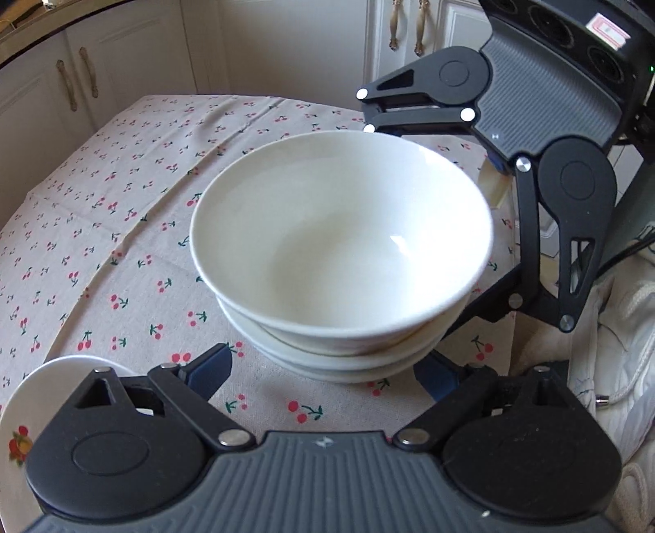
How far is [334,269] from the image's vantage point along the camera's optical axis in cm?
15.0

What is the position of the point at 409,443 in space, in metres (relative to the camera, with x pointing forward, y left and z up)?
(0.056, -0.018, -0.035)

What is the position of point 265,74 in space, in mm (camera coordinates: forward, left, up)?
(680, 157, 538)

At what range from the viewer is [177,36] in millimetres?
589

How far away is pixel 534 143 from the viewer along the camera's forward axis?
0.106 m

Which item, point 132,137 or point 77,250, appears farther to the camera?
point 132,137

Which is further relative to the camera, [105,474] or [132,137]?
[132,137]

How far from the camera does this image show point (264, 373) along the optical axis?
0.158 m

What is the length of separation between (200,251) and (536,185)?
0.471ft

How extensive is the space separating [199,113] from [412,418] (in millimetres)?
405

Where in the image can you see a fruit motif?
[21, 445]

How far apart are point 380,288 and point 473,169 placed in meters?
0.199

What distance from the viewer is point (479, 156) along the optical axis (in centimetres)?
27.4

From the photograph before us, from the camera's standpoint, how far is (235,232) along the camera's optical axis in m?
0.128

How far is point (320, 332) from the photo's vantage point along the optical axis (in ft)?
0.238

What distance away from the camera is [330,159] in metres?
0.142

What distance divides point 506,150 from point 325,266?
106 mm

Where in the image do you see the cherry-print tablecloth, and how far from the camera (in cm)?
(102,230), 22.3 cm

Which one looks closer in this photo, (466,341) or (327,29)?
(466,341)
